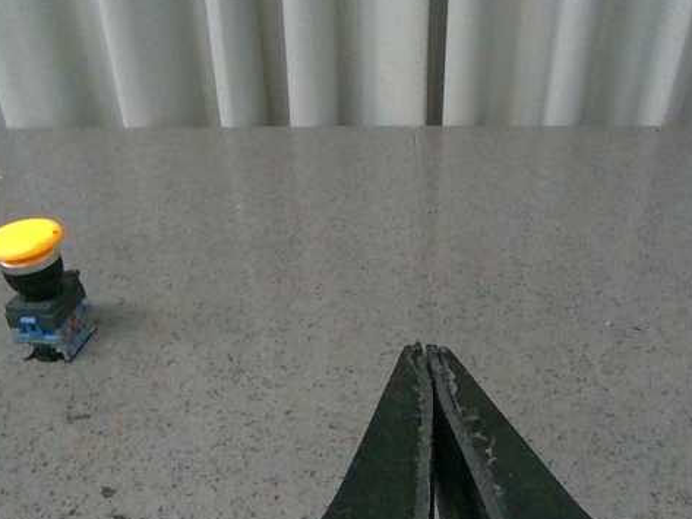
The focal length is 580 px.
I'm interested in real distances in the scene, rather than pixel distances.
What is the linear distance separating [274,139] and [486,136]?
227mm

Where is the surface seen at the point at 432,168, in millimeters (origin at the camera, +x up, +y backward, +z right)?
(87, -552, 82)

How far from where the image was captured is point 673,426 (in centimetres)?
29.1

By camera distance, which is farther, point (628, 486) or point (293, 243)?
point (293, 243)

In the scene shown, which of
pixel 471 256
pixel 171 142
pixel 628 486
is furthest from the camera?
pixel 171 142

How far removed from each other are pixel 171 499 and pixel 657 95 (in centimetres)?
64.7

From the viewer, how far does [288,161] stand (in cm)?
57.1

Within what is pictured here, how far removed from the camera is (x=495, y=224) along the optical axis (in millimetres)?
463

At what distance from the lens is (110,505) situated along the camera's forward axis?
0.262 meters

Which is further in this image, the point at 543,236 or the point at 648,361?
the point at 543,236

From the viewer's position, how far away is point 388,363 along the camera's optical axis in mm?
334

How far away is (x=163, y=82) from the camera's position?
0.674m

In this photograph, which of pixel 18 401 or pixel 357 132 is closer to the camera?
pixel 18 401

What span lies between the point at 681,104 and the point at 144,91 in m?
0.620

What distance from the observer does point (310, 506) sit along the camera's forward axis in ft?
0.853

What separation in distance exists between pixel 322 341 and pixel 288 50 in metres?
0.411

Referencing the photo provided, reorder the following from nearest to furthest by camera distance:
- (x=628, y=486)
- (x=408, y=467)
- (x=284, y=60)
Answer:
(x=408, y=467)
(x=628, y=486)
(x=284, y=60)

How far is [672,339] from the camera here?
1.131 ft

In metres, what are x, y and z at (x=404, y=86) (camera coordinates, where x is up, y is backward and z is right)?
(0.199, -0.659, 0.067)

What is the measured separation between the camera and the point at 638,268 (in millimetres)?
408

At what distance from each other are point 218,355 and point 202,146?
1.067 feet

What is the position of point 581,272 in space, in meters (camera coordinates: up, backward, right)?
(-0.009, -0.404, 0.165)

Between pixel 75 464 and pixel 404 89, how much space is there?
1.701 ft
